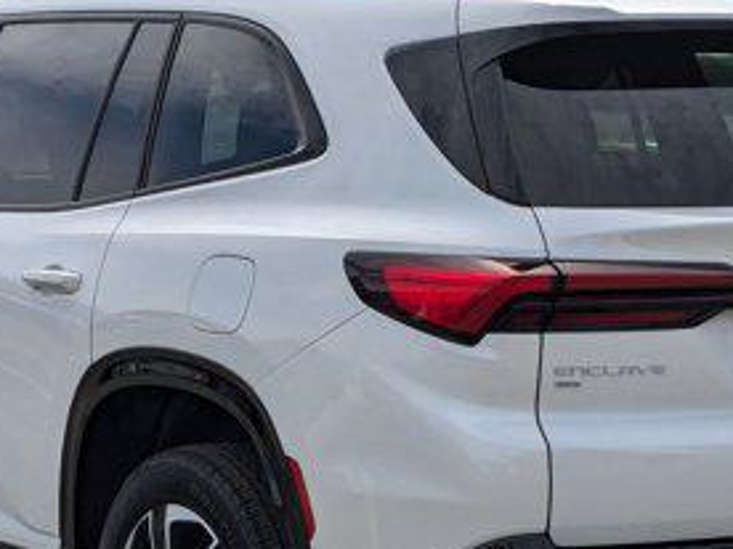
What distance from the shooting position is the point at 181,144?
17.2 ft

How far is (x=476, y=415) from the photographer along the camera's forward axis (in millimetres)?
4285

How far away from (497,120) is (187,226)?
839 mm

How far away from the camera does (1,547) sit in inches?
221

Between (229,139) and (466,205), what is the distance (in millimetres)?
858

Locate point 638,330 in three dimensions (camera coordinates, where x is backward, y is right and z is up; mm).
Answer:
(-4333, 514, -105)

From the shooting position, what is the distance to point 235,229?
191 inches

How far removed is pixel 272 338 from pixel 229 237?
336 millimetres

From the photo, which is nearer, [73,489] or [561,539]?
[561,539]

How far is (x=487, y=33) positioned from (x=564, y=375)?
76 centimetres

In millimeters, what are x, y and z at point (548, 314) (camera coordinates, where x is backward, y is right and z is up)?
(-4284, 340, -74)

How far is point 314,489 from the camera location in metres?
4.50

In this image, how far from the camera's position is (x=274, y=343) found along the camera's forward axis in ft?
15.1

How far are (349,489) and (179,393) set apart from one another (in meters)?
0.73

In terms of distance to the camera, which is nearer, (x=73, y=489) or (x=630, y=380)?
(x=630, y=380)

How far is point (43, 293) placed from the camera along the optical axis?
17.6 ft

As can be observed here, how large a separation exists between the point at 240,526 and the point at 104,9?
63.2 inches

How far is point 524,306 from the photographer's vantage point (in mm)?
4273

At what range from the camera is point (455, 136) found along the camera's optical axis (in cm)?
454

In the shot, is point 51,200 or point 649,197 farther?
point 51,200

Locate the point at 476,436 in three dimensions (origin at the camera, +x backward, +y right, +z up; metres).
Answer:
(-4.27, 0.21, -0.30)
